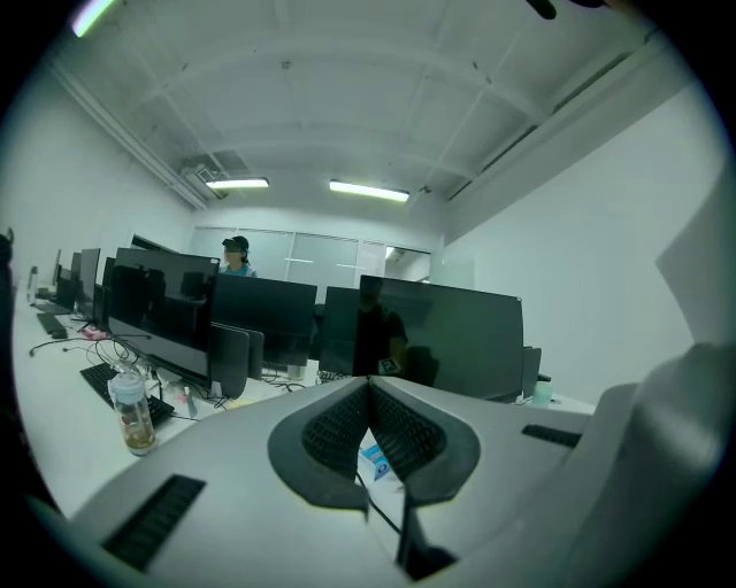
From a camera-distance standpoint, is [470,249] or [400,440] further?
[470,249]

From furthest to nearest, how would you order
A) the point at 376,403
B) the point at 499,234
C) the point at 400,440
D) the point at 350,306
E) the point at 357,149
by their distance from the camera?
the point at 357,149
the point at 499,234
the point at 350,306
the point at 376,403
the point at 400,440

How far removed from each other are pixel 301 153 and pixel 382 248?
2369 mm

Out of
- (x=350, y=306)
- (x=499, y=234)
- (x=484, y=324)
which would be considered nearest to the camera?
(x=484, y=324)

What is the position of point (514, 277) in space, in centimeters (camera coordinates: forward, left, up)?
(176.5, -177.8, 17.2)

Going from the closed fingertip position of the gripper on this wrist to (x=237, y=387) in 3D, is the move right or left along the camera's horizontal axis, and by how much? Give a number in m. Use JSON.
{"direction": "left", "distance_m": 0.457}

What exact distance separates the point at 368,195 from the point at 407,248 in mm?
1413

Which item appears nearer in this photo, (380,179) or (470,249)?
(470,249)

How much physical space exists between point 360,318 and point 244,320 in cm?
64.6

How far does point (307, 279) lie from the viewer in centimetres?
317.0

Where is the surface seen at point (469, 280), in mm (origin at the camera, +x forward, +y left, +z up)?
(2619, -1649, 173)

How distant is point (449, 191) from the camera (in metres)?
3.449

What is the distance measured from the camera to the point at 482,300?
0.523 metres

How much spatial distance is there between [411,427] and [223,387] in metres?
0.714

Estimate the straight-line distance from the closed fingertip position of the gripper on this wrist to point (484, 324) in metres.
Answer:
0.545

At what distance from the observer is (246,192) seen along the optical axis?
308.3 centimetres

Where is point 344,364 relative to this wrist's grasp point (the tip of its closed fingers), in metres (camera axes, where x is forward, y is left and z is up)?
(0.628, 0.117, -0.274)

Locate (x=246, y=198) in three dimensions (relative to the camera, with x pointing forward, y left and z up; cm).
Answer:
(308.2, 266.3, 204.2)

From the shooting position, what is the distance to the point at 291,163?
277.3cm

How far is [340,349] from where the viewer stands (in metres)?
0.746

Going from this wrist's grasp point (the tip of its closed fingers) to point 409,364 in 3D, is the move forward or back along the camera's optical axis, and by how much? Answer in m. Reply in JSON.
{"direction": "forward", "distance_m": 0.325}

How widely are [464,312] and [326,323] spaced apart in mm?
553

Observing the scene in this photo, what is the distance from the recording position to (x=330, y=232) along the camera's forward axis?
3.293 metres

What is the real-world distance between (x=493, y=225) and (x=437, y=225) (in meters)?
1.554

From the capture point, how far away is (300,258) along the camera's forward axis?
3179mm

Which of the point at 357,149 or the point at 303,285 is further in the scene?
the point at 357,149

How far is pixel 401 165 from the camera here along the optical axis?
274.4cm
